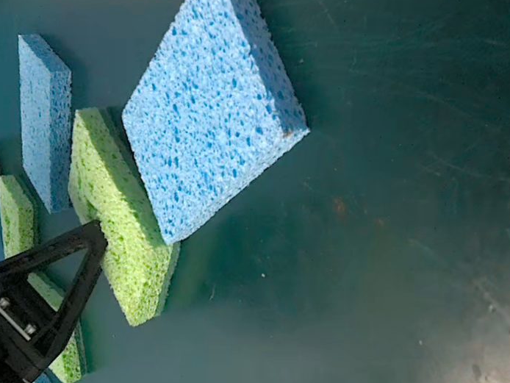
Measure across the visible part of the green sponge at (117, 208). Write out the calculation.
True span ≈ 12.5 cm
Endpoints: (75, 119), (163, 305)
Apparent span = √((163 − 75)² + (305 − 119)²) = 206 px
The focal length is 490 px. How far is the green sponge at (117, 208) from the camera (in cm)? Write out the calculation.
Depth = focal length × true span / apparent span = 490 × 12.5 / 206 = 29.7 cm
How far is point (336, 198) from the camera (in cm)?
18.2
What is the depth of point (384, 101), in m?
0.16
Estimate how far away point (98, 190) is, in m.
0.31
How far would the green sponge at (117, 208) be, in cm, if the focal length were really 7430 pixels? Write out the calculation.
Depth = focal length × true span / apparent span = 7430 × 12.5 / 206 = 450.8 cm
